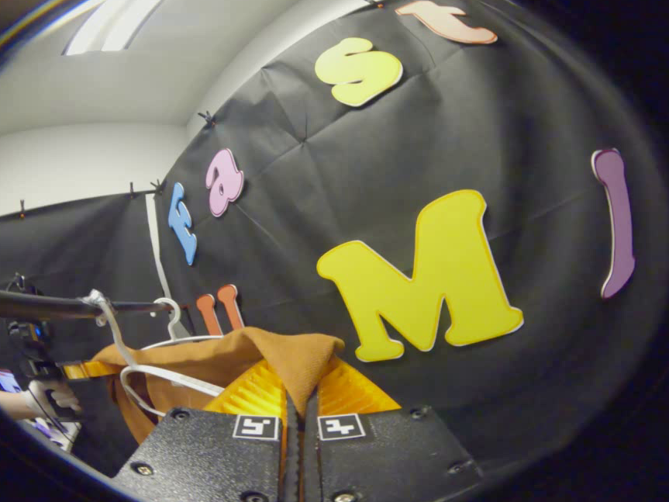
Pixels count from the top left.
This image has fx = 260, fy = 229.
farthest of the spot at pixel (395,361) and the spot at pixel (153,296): spot at pixel (153,296)
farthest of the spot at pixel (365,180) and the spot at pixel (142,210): spot at pixel (142,210)
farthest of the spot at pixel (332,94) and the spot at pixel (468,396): spot at pixel (332,94)
